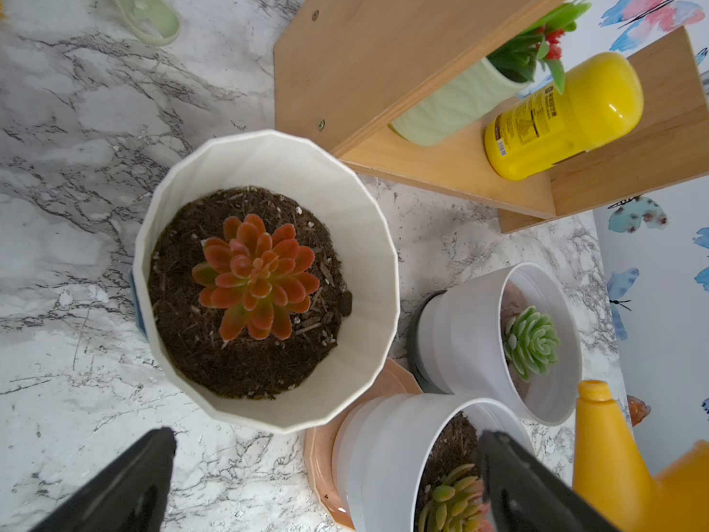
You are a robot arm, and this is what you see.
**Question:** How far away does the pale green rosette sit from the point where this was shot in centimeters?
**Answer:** 29.7

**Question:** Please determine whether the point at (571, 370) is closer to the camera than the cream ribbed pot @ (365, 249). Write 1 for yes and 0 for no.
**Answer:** 0

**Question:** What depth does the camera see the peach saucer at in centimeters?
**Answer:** 27.3

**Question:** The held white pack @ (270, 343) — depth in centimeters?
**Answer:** held white pack not found

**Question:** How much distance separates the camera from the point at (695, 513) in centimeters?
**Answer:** 18.3

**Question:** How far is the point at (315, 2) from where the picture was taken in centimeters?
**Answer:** 27.6

